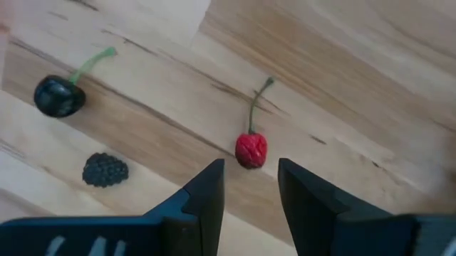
Operator: Which side of the red cherry at (251, 150), right or left from the camera's view, is nearer to the blackberry at (104, 169) for a hand to reach in?
Robot: Left
Operator: If y coordinates were measured upward from the bottom edge of the photo, which of the blackberry at (104, 169) or the dark cherry at (59, 96) would have the smaller y?
Robot: The blackberry
Operator: Along the image's horizontal, which way should someone push the dark cherry at (59, 96) to move it toward the red cherry at (251, 150), right or left?
Robot: Right
Operator: Measuring sideways from the blackberry at (104, 169), which edge of the frame, left or right, could a ruler reach only in the longest distance?
Robot: Right
